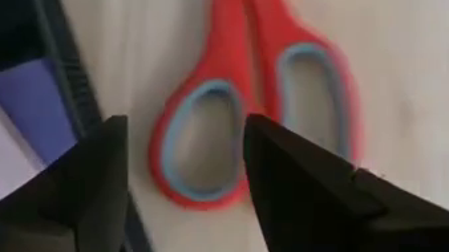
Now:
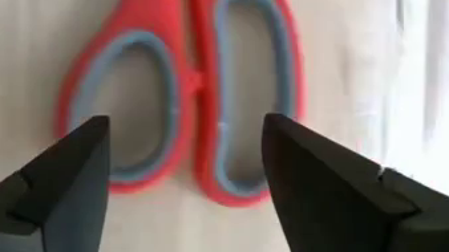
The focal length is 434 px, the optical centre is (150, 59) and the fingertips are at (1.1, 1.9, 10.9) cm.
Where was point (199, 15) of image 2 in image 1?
[267, 68]
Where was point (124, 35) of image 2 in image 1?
[204, 83]
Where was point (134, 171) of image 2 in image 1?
[209, 192]
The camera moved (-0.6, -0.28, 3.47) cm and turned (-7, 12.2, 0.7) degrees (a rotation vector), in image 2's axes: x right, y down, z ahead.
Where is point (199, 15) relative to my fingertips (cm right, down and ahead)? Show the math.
In image 1: (267, 68)
Lens distortion: small
Without the rotation = (267, 68) rotated by (7, -12.2, -0.7) degrees = (172, 14)
Parallax in x = 172 − 199 = -27 px
Pixels from centre = 172 − 150 = 22 px
Depth = (focal length × move right − pixels from centre × move ahead) / parallax = (434 × (-0.6) − 22 × 3.47) / (-27) = (-260.4 − 76.34) / (-27) = -336.74 / (-27) = 12.5 cm
Right of the camera = (x − centre x) × depth / focal length = (199 − 150) × 12.5 / 434 = 1.4 cm
Down from the camera = (y − centre y) × depth / focal length = (15 − 59) × 12.5 / 434 = -1.3 cm
Offset = (right, down, depth) − fingertips = (1.4, -1.3, 12.5) − (1.1, 1.9, 10.9) = (0.3, -3.2, 1.6) cm
Is that point where the fingertips would close? no
